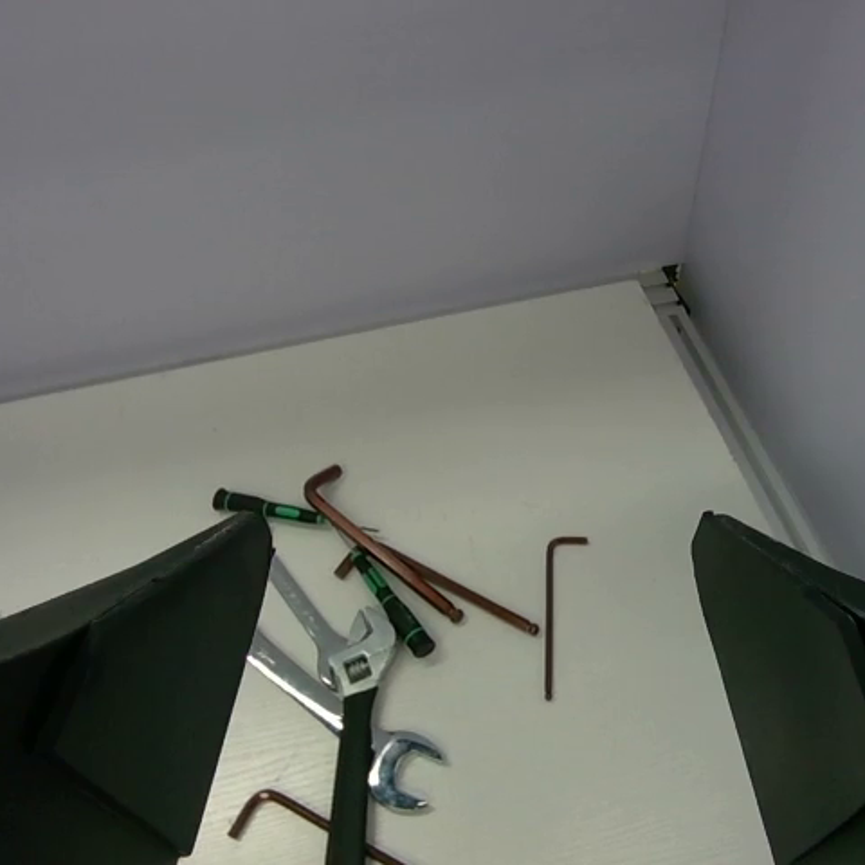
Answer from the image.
<question>If objects were handed over in order from the top of the image to the bottom, which of the black-handled wrench at <348, 741> or the green-black screwdriver at <391, 604> would be handed over last? Answer in JSON.</question>
<answer>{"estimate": "the black-handled wrench"}</answer>
<question>Compared with the green-black screwdriver at <391, 604>, does the black-handled wrench at <348, 741> have more room between it and the photo's bottom edge? Answer in JSON.</question>
<answer>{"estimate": "no"}</answer>
